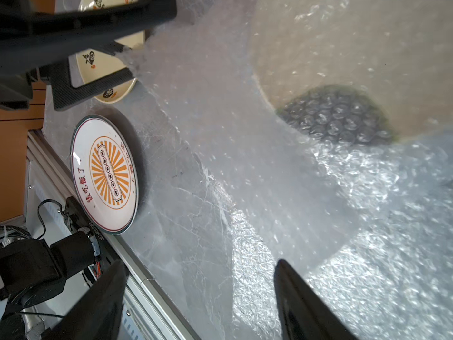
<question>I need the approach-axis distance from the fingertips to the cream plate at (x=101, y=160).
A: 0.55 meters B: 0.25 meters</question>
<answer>B</answer>
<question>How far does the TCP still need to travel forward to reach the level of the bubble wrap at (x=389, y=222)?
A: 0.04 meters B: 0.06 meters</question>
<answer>B</answer>
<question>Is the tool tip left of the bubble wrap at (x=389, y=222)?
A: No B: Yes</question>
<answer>B</answer>
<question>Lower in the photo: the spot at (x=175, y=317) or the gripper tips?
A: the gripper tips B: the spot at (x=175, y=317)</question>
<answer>B</answer>
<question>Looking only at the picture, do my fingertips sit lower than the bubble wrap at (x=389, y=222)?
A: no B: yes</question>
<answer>B</answer>
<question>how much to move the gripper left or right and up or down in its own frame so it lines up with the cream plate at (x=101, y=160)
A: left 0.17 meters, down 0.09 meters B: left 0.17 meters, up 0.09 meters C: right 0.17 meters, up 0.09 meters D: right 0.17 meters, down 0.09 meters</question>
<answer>A</answer>
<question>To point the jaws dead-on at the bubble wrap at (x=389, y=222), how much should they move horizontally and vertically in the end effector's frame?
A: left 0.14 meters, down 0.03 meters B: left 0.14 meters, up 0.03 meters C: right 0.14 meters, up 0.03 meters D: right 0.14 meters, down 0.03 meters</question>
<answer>D</answer>
